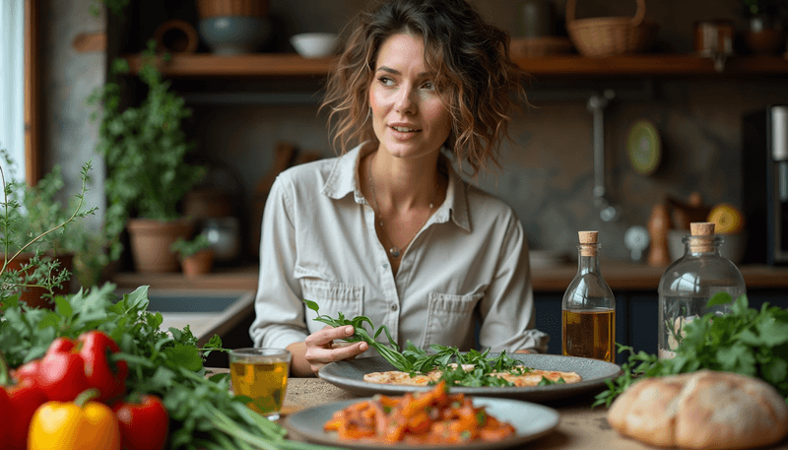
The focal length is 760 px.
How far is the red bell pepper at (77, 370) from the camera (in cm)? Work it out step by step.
Edge pixels: (37, 369), (128, 369)
Actual size: about 9.3 cm
Size in the image = 128 - 37 = 91 px
Distance = focal length * actual size / size in the image = 760 * 9.3 / 91 = 77.7 cm
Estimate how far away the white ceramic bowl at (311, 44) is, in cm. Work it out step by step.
Edge pixels: (289, 41), (339, 41)
Actual size: about 20.6 cm
Size in the image = 339 - 289 = 50 px
Distance = focal length * actual size / size in the image = 760 * 20.6 / 50 = 313.1 cm
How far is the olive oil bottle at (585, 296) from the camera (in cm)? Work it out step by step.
Edge pixels: (588, 231), (588, 358)
Actual size: about 20.0 cm
Size in the image = 358 - 231 = 127 px
Distance = focal length * actual size / size in the image = 760 * 20.0 / 127 = 119.7 cm
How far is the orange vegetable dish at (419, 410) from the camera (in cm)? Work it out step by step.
Edge pixels: (324, 428), (514, 428)
Actual size: about 20.3 cm
Size in the image = 514 - 324 = 190 px
Distance = focal length * actual size / size in the image = 760 * 20.3 / 190 = 81.2 cm
